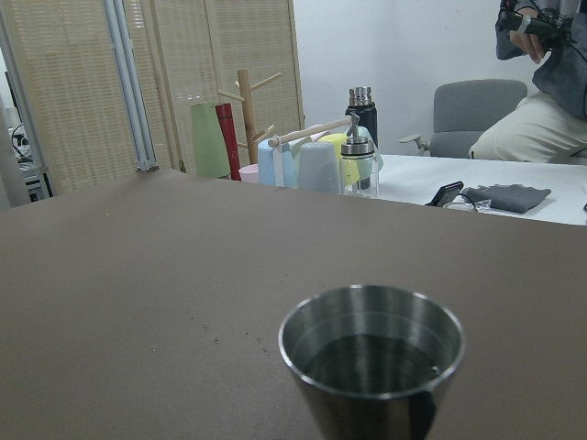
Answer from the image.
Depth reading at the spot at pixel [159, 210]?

About 25.1 in from the camera.

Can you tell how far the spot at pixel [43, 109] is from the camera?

Close to 49.7 in.

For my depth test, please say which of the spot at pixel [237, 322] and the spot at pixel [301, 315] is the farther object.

The farther one is the spot at pixel [237, 322].

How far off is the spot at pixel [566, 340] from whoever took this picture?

I'd estimate 10.7 in.

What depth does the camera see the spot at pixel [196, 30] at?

Its depth is about 62.2 in.

